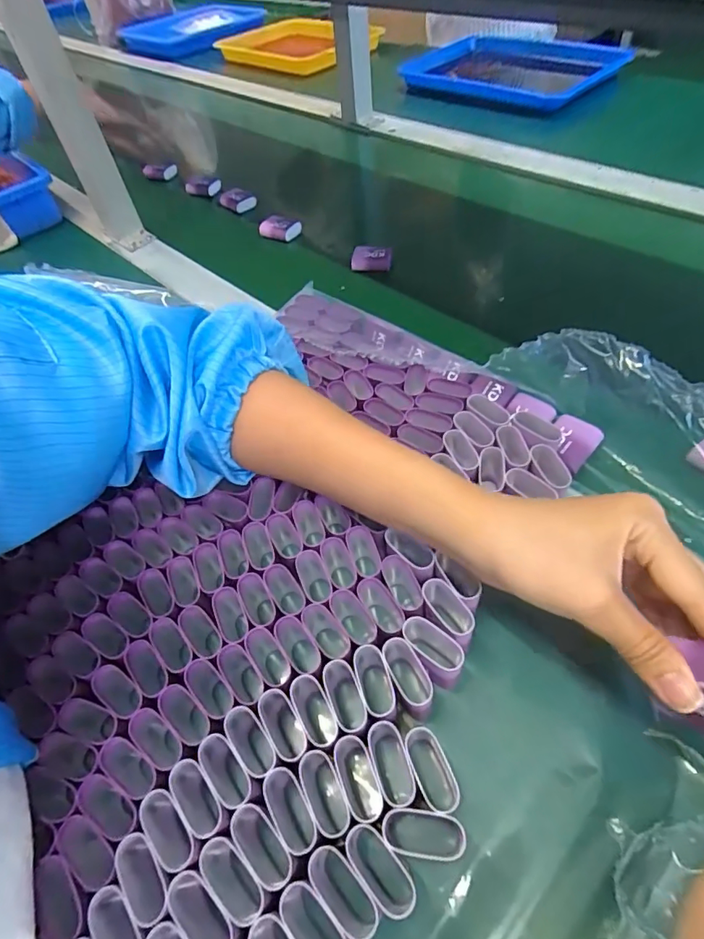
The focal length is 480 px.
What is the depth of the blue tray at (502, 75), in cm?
83.7
